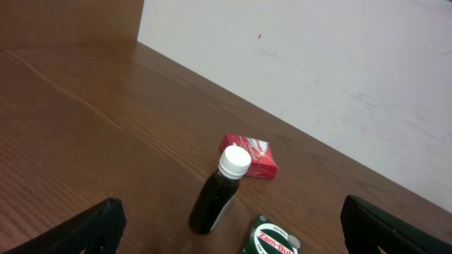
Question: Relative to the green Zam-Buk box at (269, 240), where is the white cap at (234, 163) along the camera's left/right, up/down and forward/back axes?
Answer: Left by 4.1 cm, then up by 9.6 cm, then back by 4.7 cm

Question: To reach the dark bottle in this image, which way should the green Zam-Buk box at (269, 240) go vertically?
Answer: Up

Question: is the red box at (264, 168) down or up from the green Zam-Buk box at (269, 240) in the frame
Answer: Up

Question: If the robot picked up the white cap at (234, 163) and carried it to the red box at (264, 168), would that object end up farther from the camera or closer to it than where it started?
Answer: Farther

